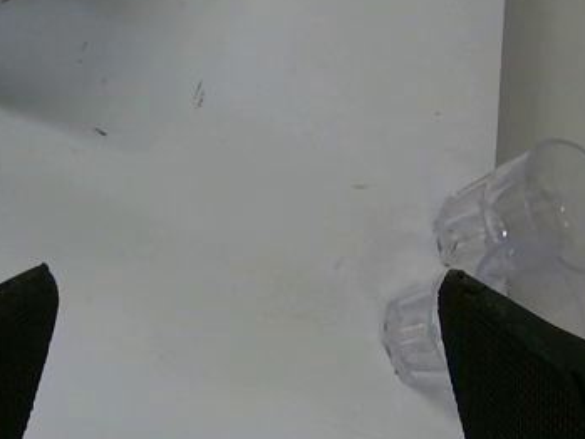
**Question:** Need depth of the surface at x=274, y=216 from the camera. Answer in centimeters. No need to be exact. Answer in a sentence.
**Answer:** Seen from the camera, the surface at x=274, y=216 lies at a depth of 39 centimeters.

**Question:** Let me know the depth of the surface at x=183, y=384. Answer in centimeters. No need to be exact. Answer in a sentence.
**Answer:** Looking through the camera, the surface at x=183, y=384 is about 34 centimeters away.

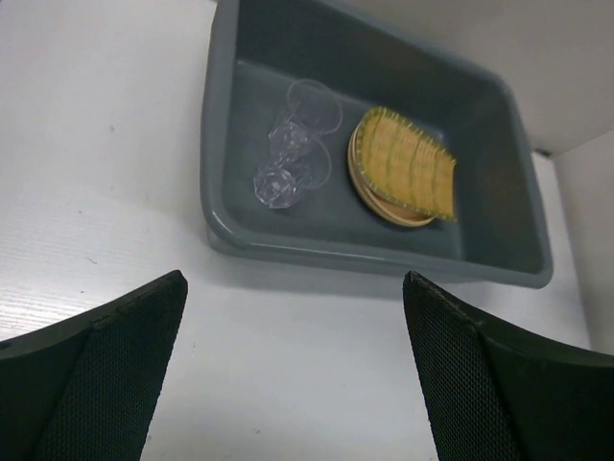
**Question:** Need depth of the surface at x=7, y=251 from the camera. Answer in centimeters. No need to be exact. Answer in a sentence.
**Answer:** Seen from the camera, the surface at x=7, y=251 lies at a depth of 38 centimeters.

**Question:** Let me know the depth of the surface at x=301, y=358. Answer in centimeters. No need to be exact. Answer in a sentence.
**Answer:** Looking through the camera, the surface at x=301, y=358 is about 48 centimeters away.

